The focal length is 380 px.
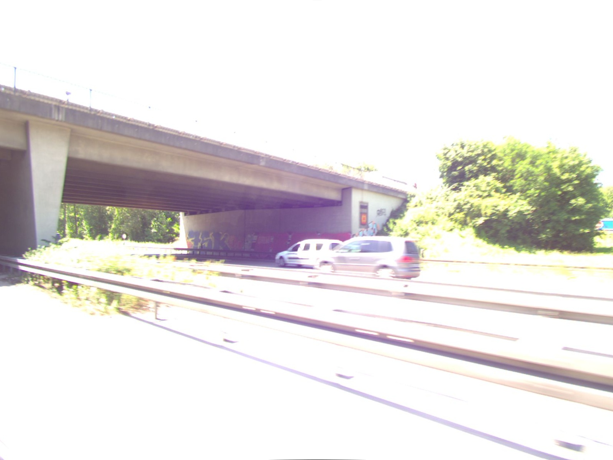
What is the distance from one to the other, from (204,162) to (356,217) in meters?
14.3

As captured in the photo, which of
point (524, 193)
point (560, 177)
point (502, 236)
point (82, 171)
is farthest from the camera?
point (524, 193)

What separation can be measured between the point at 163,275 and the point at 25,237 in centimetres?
983

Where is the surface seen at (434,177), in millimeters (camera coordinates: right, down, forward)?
(12445, -4928, 36612)

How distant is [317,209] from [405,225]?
7.73 meters

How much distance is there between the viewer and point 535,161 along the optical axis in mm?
36027

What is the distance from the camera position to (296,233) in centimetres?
3550

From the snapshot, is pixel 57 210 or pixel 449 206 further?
pixel 449 206

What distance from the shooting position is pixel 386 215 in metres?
35.8

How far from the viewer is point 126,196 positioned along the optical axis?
3289 cm

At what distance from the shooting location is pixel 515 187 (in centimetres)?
3497

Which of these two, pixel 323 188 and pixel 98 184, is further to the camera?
pixel 323 188

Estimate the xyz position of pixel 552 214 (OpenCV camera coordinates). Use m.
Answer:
(25.39, -1.51, 38.60)

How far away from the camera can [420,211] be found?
115 feet

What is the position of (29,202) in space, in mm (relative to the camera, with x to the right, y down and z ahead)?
(-10895, -1030, 15443)

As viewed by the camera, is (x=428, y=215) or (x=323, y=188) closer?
(x=323, y=188)

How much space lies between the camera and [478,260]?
36.5 feet

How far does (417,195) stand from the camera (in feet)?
124

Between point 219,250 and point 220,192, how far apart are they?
16.0 m

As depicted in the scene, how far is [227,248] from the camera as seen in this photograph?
4285 cm

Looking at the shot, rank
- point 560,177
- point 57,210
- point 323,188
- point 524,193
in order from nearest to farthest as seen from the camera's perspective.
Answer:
point 57,210, point 323,188, point 560,177, point 524,193

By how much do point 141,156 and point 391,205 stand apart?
2417 cm

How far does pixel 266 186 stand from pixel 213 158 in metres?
4.94
